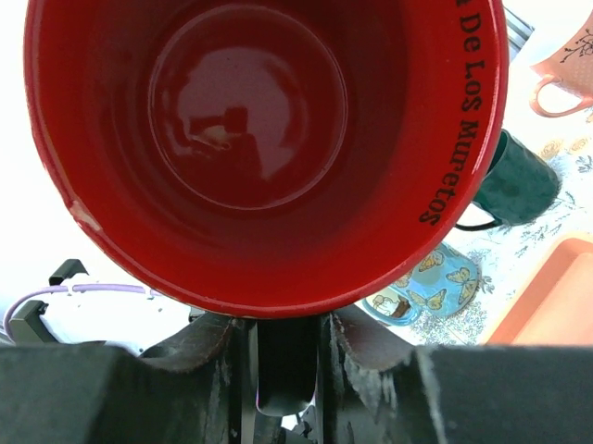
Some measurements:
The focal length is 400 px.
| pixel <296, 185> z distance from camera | 0.128 m |
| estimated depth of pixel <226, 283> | 0.089 m |
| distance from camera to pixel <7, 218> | 0.745 m |
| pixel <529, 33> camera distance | 0.742 m |
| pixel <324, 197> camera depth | 0.123 m |
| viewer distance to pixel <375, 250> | 0.096 m |
